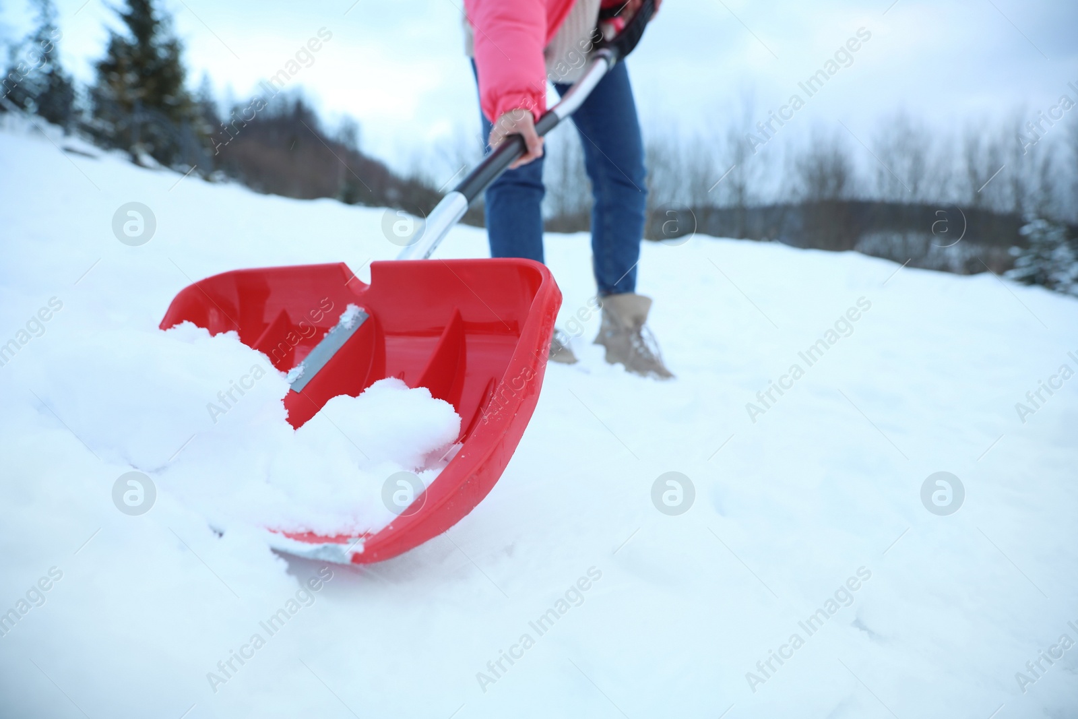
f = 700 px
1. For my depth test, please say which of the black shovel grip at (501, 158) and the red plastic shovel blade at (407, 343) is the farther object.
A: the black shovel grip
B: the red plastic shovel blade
A
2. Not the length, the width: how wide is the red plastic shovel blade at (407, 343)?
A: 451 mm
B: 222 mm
A
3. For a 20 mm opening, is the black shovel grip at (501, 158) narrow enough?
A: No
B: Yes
A
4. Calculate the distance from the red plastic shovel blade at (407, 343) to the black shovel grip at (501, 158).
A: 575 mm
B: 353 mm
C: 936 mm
B
